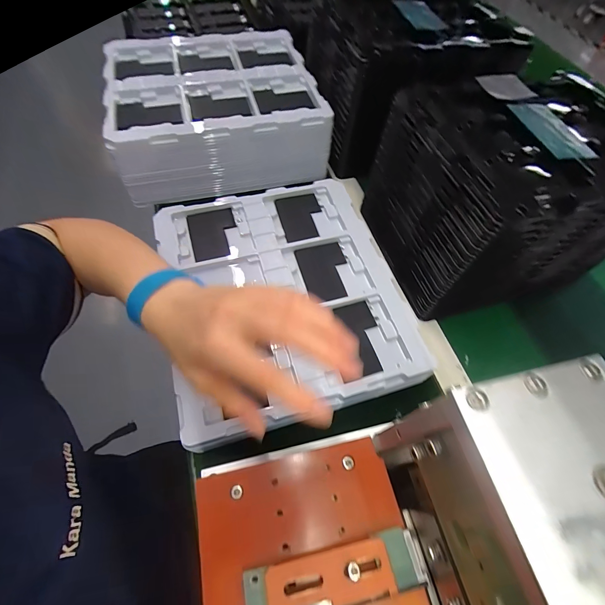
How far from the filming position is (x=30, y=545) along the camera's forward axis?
18.2cm

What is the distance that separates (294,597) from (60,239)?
36.2cm

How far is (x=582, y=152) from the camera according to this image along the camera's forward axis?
345mm

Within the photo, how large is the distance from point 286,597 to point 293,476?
6.7cm

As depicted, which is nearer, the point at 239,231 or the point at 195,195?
the point at 239,231

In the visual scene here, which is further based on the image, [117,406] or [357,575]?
[117,406]

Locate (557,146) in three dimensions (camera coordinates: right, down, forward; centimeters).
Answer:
(26.9, -16.5, 34.4)

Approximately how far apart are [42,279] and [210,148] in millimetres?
279

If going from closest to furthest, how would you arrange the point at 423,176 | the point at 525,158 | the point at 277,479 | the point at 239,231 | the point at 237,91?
the point at 277,479 → the point at 525,158 → the point at 423,176 → the point at 239,231 → the point at 237,91

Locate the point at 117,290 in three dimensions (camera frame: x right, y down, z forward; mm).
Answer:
(-196, -12, 345)

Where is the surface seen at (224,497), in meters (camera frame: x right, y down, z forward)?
(-0.056, 0.140, 0.234)

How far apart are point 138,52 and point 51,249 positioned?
433 mm

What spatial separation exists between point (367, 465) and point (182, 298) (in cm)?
18.6

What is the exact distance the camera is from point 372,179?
0.471m

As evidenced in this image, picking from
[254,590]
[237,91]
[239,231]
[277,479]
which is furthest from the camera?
[237,91]

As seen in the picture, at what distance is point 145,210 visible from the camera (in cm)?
53.3

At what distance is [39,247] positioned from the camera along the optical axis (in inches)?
11.87

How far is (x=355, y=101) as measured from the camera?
1.522ft

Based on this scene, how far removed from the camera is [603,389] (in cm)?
14.7

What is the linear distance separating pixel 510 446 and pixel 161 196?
1.742 ft

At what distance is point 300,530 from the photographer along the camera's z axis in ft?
0.748

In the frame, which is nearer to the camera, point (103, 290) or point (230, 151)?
point (103, 290)

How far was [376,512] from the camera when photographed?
0.761 feet
